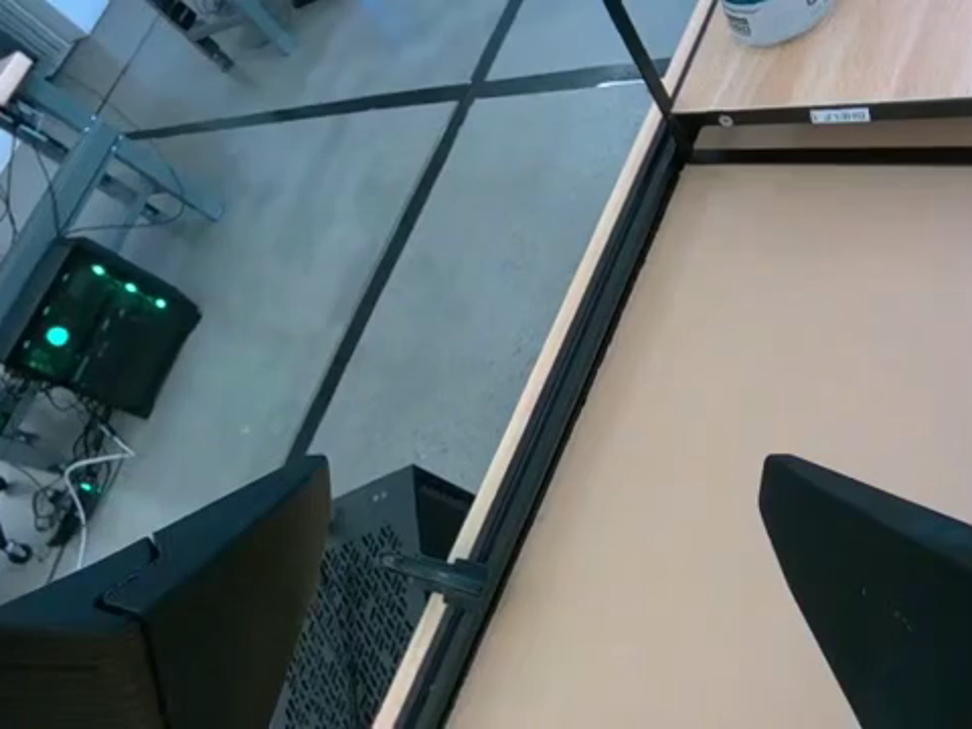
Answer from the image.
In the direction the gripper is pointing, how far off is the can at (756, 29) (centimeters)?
Around 32.8 centimeters to go.
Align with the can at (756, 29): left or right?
Confirmed: right.
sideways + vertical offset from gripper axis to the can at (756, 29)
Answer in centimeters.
It's 14.6 centimeters right and 11.3 centimeters up in the gripper's frame.
